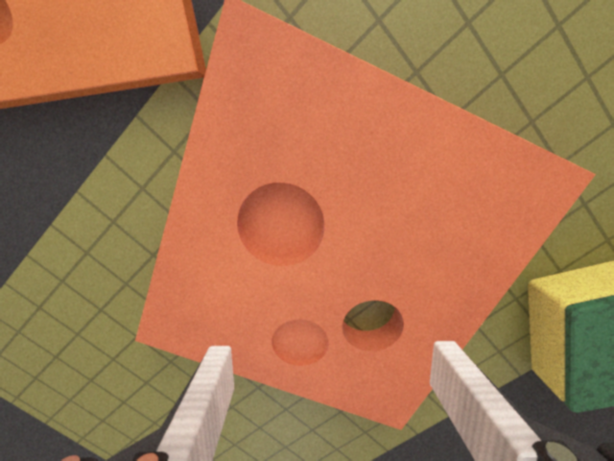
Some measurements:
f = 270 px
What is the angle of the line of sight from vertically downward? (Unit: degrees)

19°.

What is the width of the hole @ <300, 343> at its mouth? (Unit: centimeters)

3.5 cm.

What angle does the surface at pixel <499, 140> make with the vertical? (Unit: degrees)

90°.

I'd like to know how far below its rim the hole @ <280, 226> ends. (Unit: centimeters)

1.1 cm.

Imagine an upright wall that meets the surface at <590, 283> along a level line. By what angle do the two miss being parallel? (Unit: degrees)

0°.

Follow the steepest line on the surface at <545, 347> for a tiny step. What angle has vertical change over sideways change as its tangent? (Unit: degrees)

90°.

